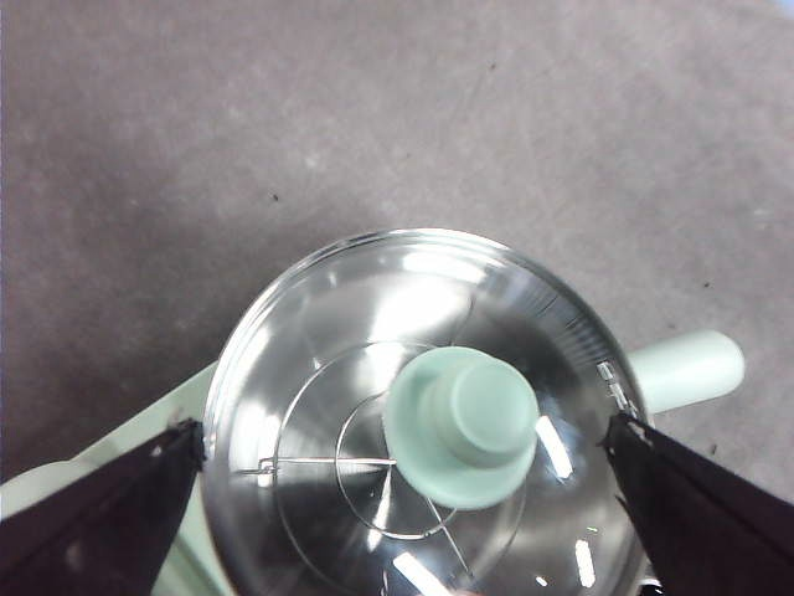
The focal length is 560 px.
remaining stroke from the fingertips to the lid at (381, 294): 0.098 m
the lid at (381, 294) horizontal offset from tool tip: Left 0.011 m
